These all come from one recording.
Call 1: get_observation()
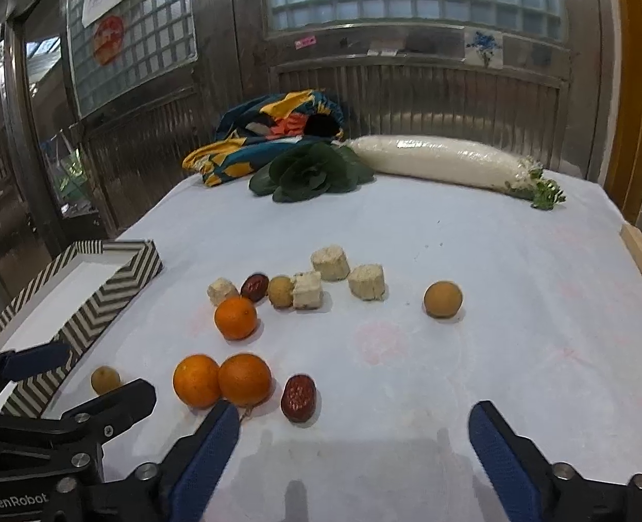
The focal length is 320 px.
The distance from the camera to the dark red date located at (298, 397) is 0.162 m.
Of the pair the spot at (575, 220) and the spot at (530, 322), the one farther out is the spot at (575, 220).
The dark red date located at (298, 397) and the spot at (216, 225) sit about 0.305 m from each other.
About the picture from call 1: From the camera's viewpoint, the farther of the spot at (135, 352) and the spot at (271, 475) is the spot at (135, 352).
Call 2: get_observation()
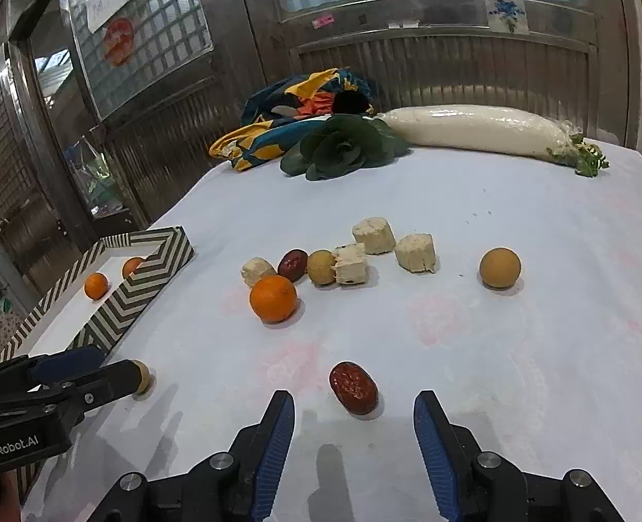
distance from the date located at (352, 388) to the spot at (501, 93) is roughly 0.641 m
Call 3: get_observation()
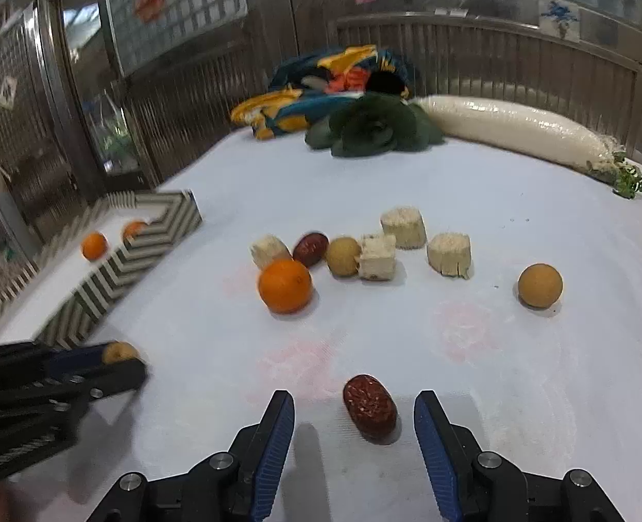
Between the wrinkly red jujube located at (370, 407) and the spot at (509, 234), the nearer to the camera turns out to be the wrinkly red jujube located at (370, 407).
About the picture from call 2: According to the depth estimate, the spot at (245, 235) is 0.334 m from the camera.
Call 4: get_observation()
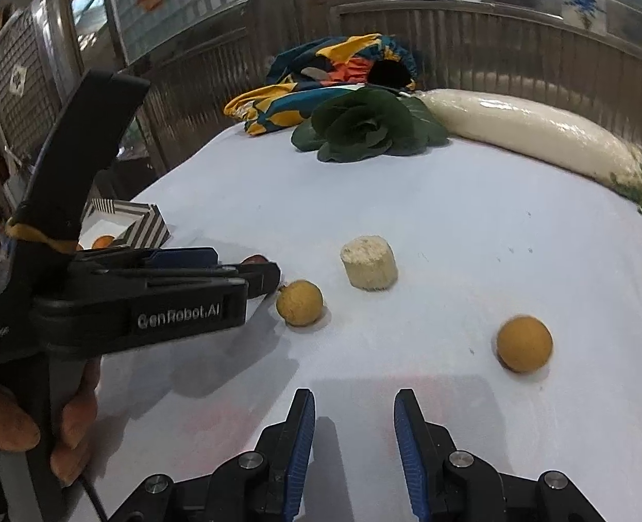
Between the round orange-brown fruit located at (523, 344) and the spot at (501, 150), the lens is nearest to the round orange-brown fruit located at (523, 344).
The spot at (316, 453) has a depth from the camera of 0.116 m.
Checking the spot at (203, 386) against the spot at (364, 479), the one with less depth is the spot at (364, 479).
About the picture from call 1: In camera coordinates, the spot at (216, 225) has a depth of 0.410 m.
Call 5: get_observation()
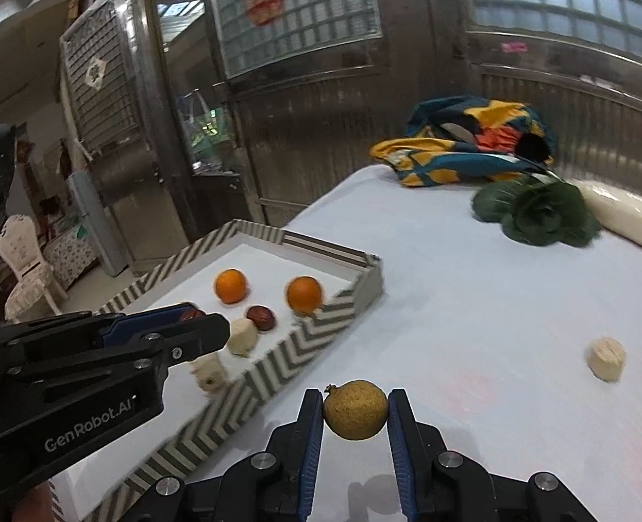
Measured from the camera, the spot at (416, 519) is 0.053 m away.
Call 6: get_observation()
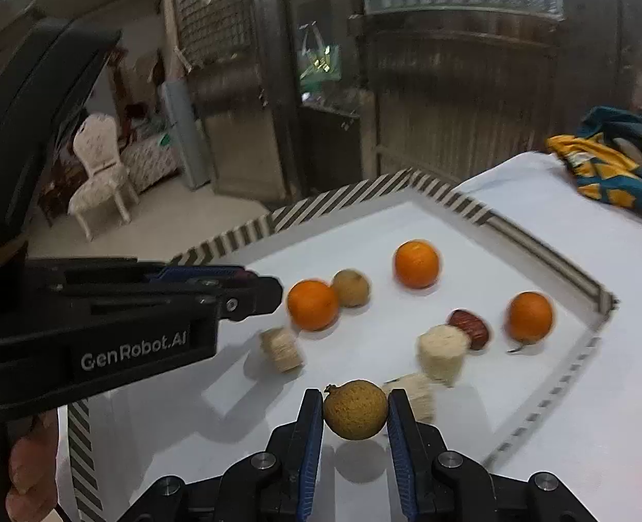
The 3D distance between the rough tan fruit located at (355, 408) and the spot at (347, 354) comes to 0.081 m.
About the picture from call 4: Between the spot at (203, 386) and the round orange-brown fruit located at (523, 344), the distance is 0.158 m.
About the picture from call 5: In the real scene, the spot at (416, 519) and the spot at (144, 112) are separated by 2.029 m, point to point.
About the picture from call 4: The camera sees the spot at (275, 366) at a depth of 0.154 m.
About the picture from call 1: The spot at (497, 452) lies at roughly 0.072 m from the camera.
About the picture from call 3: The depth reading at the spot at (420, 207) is 0.261 m.
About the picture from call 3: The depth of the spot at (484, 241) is 0.212 m.
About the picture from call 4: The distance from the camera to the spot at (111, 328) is 0.082 m.
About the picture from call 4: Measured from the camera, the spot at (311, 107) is 0.455 m away.
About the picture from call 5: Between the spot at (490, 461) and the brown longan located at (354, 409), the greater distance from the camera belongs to the spot at (490, 461).
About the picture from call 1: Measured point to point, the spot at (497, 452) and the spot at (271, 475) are 0.118 m apart.
